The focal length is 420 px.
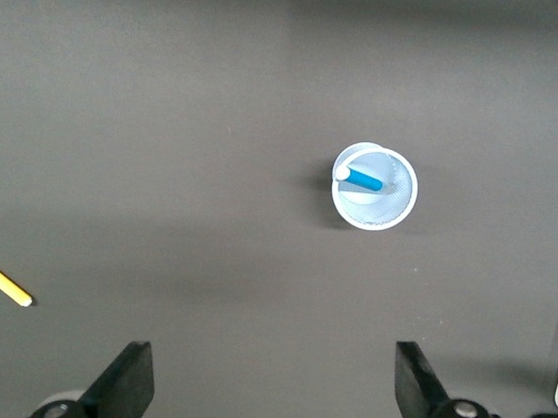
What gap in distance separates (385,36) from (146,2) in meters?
0.296

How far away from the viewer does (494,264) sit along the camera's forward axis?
539 millimetres

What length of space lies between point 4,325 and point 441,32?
0.725 metres

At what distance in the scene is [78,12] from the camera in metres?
0.522

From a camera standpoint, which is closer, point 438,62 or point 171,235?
point 438,62

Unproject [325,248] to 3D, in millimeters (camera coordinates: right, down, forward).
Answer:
(62, 53, 554)

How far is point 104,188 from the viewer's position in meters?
0.564

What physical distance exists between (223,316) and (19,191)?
0.328m

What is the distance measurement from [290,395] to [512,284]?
0.347 metres

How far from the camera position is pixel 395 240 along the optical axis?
1.785 ft

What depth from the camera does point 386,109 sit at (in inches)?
20.17

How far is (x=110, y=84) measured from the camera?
53.6 cm

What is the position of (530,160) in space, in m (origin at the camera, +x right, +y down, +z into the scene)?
(0.317, -0.061, 0.509)

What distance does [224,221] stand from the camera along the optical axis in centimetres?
55.9

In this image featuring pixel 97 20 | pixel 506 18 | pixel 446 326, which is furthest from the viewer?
pixel 446 326

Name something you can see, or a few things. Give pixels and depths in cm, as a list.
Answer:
- blue marker (362, 179): 44.9 cm

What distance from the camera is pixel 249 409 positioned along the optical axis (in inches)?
24.16

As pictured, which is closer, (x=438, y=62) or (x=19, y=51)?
(x=438, y=62)
